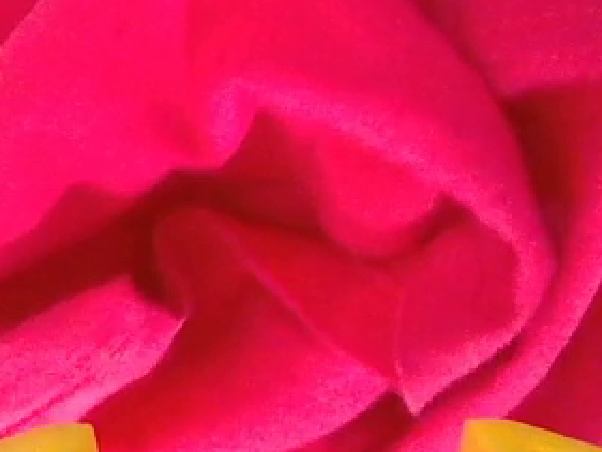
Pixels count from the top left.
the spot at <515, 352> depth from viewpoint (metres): 0.160
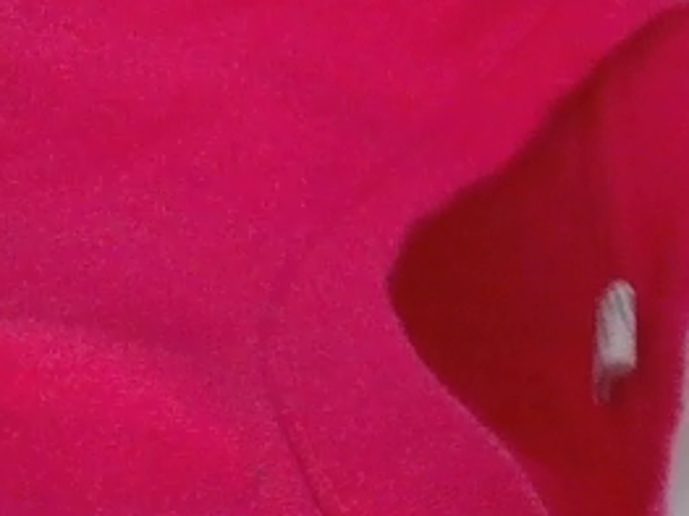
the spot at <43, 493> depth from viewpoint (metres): 0.253
